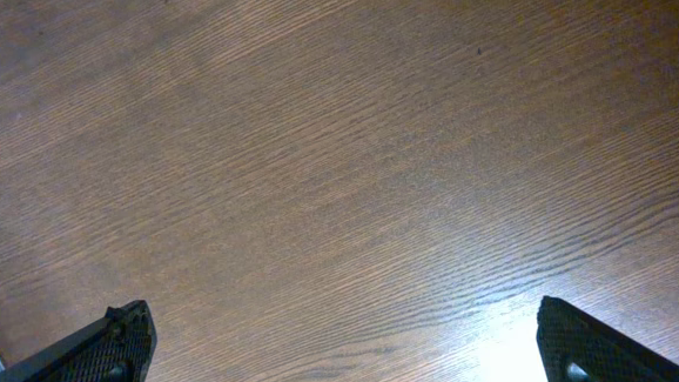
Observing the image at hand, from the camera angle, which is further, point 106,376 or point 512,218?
point 512,218

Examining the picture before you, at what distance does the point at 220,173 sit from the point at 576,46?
31.2cm

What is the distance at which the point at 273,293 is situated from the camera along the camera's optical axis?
1.044 ft

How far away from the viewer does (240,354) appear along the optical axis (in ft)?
1.050

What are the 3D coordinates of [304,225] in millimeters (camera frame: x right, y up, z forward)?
(-29, -28, 316)

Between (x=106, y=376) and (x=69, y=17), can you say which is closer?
(x=106, y=376)

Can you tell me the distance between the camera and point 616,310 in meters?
0.314

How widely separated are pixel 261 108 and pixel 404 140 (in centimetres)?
12.1

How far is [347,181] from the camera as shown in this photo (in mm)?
315

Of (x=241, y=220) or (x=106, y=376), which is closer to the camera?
(x=106, y=376)

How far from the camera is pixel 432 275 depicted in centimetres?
31.5

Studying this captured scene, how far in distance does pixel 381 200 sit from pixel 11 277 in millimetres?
322

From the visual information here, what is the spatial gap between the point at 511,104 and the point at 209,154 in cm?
25.3

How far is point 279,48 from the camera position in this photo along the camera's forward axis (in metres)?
0.314

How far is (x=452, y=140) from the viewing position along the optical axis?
1.025 feet

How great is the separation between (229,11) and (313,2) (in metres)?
0.070

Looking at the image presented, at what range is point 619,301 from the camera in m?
0.313

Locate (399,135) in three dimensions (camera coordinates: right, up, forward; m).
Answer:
(0.050, 0.046, 0.313)

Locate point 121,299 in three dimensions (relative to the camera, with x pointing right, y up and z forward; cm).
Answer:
(-18.4, -9.1, 32.1)

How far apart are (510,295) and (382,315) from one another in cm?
10.6

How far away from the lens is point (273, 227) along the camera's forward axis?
0.317m
